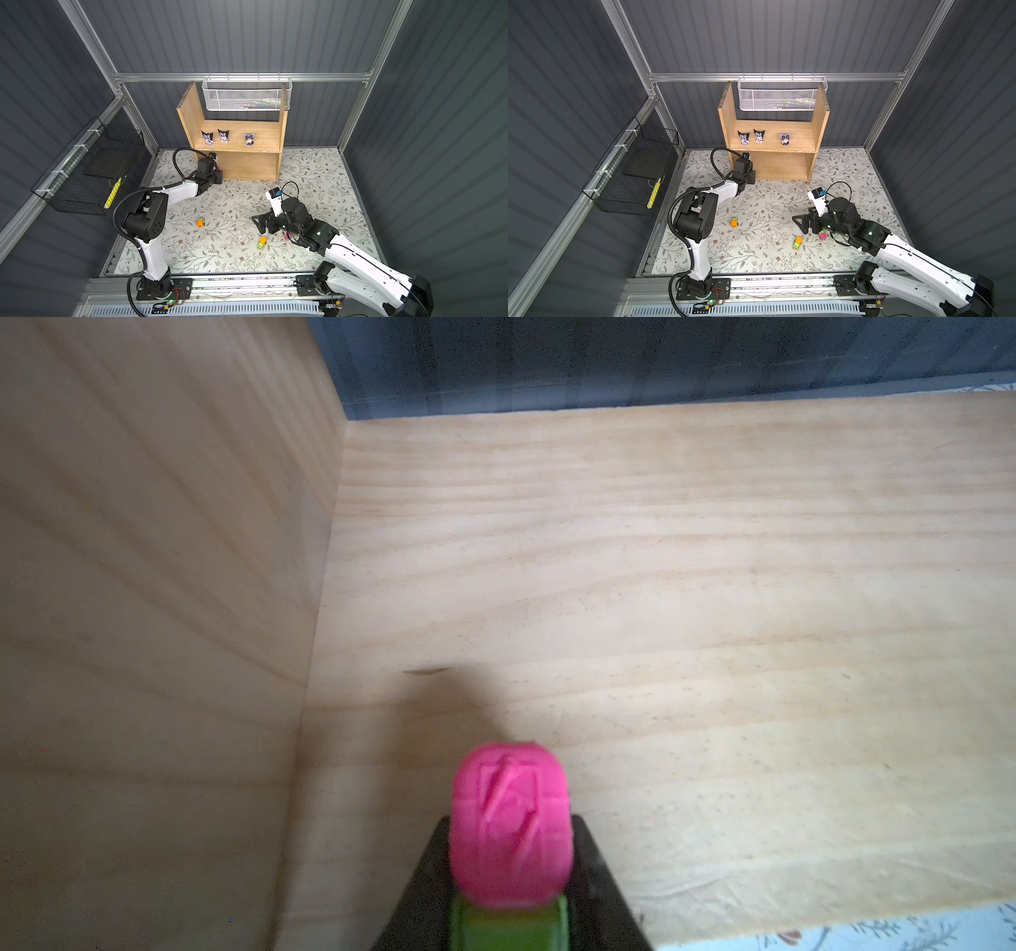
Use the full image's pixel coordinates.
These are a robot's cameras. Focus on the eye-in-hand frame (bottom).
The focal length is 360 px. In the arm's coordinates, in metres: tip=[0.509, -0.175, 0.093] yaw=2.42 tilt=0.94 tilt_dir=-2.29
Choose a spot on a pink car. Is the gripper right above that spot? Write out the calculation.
Pink car: at (509, 812)
Going straight down, the gripper lands at: (505, 840)
Gap right in the picture ≈ 0.001 m
Gap up in the picture ≈ 0.005 m
Picture right, in the arm's axes = (cos(yaw), sin(yaw)) = (cos(2.42), sin(2.42)) = (-0.751, 0.661)
Picture up, in the arm's axes = (-sin(yaw), cos(yaw)) = (-0.661, -0.751)
Move = gap right × picture right + gap up × picture up = 0.001 × (-0.751, 0.661) + 0.005 × (-0.661, -0.751) = (-0.004, -0.003) m
New position = tip + move = (0.509, -0.175) + (-0.004, -0.003) = (0.505, -0.178) m
Distance to move = √((-0.004)² + (-0.003)²) = 0.005 m
Lined up (within 0.02 m)? 0.005 < 0.02, so yes
